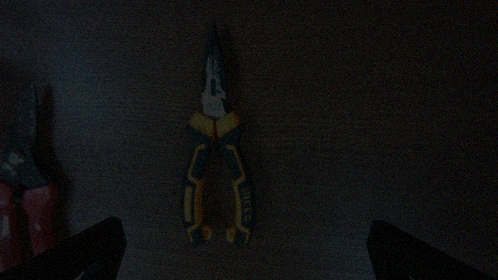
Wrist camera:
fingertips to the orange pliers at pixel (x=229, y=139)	9 centimeters.
